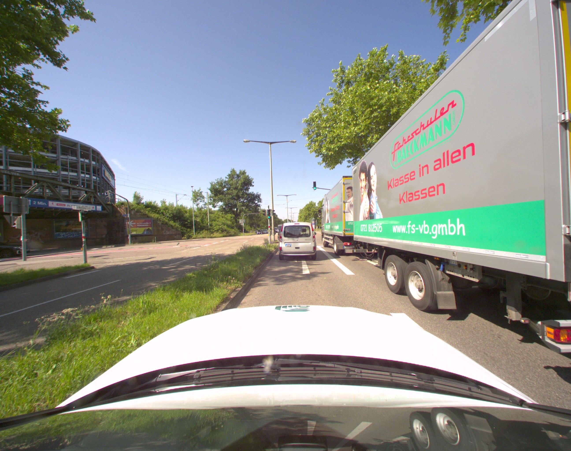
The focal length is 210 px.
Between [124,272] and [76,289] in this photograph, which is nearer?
[76,289]

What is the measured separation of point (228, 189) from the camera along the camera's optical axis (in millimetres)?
72251

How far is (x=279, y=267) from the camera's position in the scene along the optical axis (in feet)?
26.8

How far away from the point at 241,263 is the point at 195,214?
150 feet

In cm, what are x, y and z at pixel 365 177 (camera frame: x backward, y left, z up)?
(-632, -224, 138)

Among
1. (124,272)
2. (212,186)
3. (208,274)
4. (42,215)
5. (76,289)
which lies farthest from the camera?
(212,186)

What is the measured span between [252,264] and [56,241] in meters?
40.2

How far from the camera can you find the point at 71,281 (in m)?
7.94

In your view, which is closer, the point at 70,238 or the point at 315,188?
the point at 315,188

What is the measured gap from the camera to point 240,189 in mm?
66177

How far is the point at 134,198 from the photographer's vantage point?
39.1 m

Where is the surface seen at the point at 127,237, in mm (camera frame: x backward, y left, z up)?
(-29274, 22138, -1799)

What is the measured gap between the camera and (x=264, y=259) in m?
8.90

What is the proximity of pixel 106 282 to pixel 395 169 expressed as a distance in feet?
31.0

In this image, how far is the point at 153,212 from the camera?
39637mm

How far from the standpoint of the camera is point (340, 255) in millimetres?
11250

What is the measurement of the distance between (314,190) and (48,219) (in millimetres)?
39589

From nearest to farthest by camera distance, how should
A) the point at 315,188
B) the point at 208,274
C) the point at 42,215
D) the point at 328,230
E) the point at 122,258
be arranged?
1. the point at 208,274
2. the point at 328,230
3. the point at 122,258
4. the point at 315,188
5. the point at 42,215

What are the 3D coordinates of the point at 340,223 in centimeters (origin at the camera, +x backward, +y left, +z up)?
(-980, -233, 3)

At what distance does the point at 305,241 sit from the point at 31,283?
1036 cm

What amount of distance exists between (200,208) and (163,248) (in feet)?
109

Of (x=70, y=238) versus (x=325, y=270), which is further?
(x=70, y=238)

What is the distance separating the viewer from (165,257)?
565 inches
